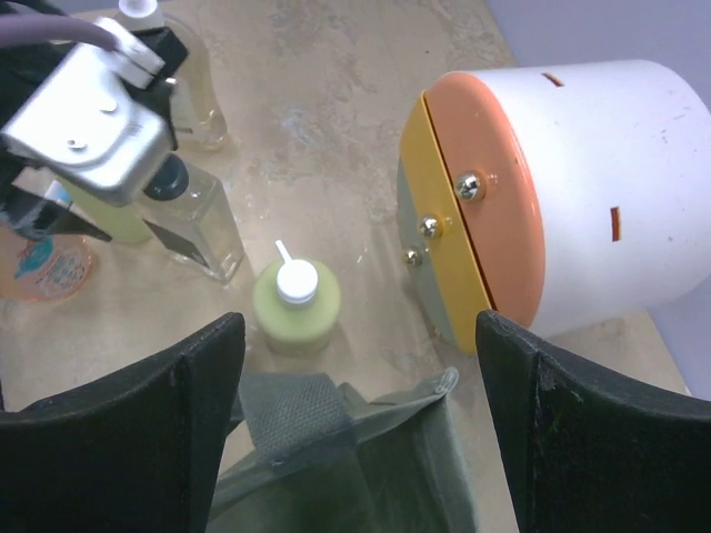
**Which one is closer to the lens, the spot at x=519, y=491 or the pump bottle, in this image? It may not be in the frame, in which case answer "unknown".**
spot at x=519, y=491

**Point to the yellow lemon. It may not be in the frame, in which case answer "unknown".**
unknown

